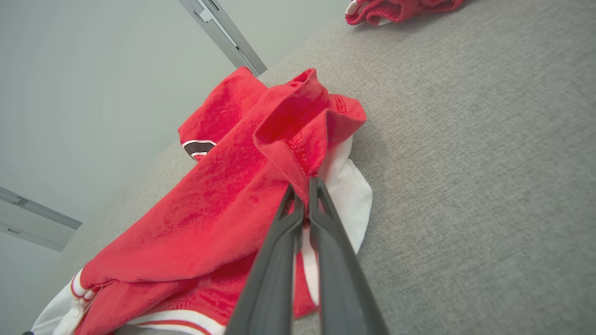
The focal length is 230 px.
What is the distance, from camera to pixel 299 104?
0.433 ft

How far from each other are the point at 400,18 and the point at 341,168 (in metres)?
0.170

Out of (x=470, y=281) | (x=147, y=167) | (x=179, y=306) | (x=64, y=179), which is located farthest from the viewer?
(x=64, y=179)

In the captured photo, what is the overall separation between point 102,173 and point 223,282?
0.962 m

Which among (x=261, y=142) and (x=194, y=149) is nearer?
(x=261, y=142)

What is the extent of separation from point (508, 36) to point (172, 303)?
0.313m

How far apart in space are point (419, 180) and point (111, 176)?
3.474ft

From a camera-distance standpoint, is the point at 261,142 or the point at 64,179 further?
the point at 64,179

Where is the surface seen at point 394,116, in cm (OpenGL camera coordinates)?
(7.2, 3.7, -16.9)

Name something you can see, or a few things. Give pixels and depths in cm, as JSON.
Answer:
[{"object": "red hem", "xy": [298, 140], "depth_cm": 12.2}]

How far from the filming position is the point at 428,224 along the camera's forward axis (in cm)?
12.1

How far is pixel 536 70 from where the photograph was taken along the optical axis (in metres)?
0.131

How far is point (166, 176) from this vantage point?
34.6cm

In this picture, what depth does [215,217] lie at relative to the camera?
172 mm

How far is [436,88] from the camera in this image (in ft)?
0.534

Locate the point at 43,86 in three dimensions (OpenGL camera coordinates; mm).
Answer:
(-728, 230, -622)

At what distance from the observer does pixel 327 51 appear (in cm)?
29.0

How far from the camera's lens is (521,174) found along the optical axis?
11.0 centimetres
